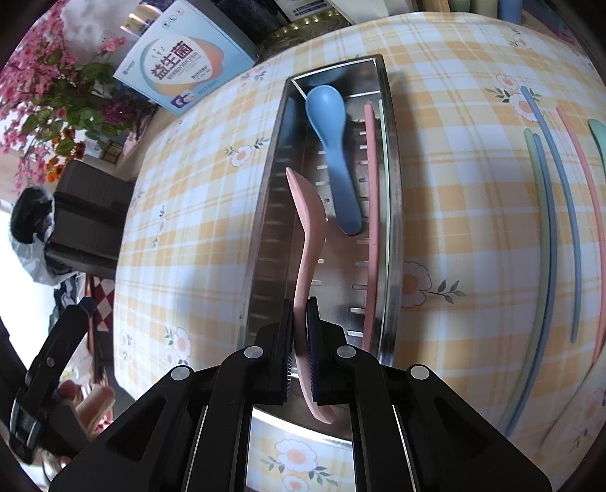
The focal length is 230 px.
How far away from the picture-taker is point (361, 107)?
181 millimetres

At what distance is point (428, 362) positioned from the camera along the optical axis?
0.12 m

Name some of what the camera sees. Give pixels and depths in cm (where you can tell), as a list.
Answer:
- pink chopstick (372, 226): 15.2 cm
- blue spoon (333, 159): 16.1 cm
- metal tray (265, 212): 15.5 cm
- pink spoon (307, 235)

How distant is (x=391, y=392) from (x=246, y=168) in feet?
0.77

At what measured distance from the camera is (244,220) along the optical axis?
0.711ft

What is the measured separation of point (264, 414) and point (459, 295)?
0.457 feet

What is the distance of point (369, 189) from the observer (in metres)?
0.16

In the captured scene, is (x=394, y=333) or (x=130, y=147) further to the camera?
(x=130, y=147)

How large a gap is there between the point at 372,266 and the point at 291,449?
162 mm

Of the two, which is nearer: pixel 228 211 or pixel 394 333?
pixel 394 333

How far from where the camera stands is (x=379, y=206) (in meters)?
0.15

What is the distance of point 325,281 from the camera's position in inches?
6.42

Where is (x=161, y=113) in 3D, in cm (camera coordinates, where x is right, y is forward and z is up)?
(-48.1, 60.6, 48.0)

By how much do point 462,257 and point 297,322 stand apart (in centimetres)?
10.8

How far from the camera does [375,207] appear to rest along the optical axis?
15.4cm

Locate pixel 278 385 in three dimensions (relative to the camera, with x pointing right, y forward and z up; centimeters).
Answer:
(-0.7, 6.5, -4.3)

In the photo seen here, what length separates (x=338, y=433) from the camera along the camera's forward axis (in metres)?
0.10

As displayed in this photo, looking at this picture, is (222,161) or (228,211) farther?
(222,161)
